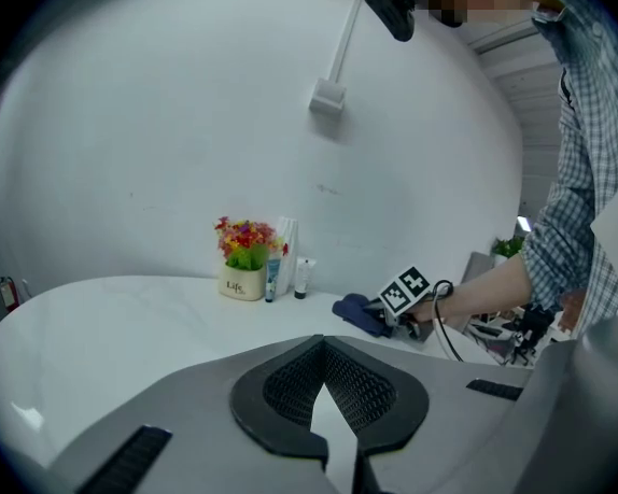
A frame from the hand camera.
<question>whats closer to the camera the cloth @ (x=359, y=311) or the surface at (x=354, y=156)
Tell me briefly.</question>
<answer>That would be the cloth @ (x=359, y=311).</answer>
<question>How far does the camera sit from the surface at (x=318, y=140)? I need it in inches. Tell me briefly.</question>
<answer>Estimated at 16.5 in.</answer>
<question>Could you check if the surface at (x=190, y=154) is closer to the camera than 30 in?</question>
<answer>Yes.</answer>
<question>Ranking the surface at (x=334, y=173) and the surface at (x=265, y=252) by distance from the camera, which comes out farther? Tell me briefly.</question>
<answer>The surface at (x=334, y=173), it's more distant.</answer>
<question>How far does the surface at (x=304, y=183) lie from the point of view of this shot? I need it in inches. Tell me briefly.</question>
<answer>Approximately 17.4 in.</answer>
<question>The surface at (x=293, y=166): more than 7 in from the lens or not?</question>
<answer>Yes.</answer>
